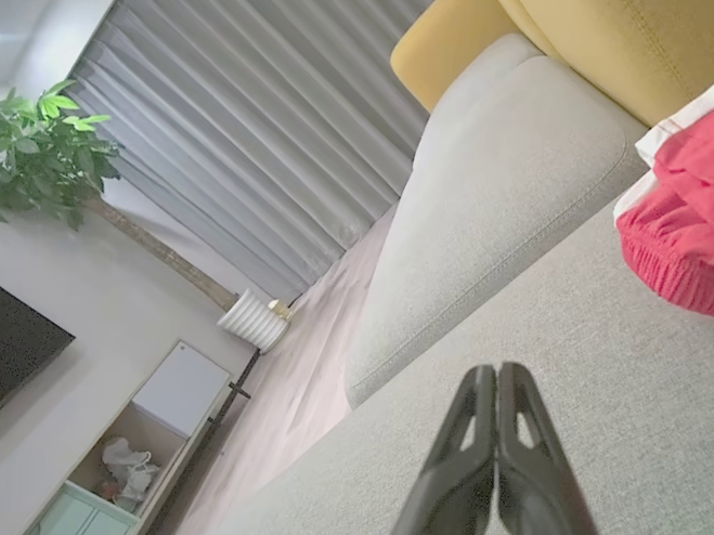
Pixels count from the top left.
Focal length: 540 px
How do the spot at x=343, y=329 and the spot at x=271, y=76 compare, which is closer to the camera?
The spot at x=343, y=329.

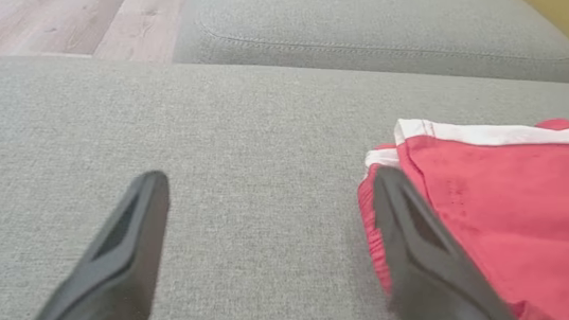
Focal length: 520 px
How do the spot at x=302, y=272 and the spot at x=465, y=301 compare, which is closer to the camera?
The spot at x=465, y=301.

